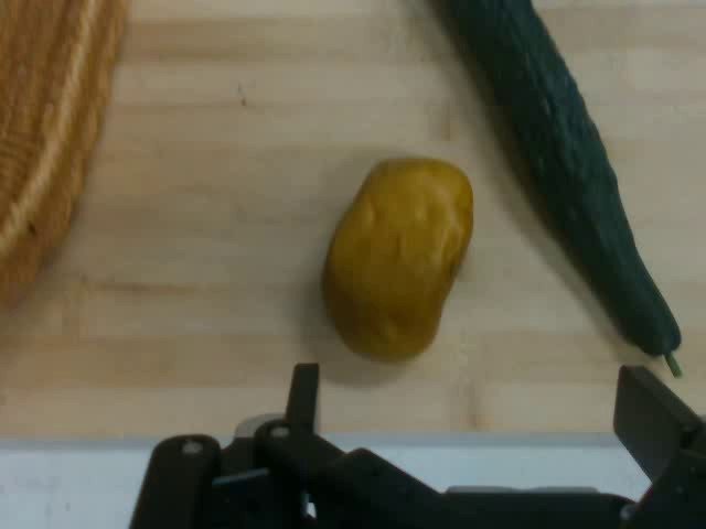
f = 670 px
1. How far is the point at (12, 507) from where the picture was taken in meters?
0.309
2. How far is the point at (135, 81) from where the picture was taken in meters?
0.348
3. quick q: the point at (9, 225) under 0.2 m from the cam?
no
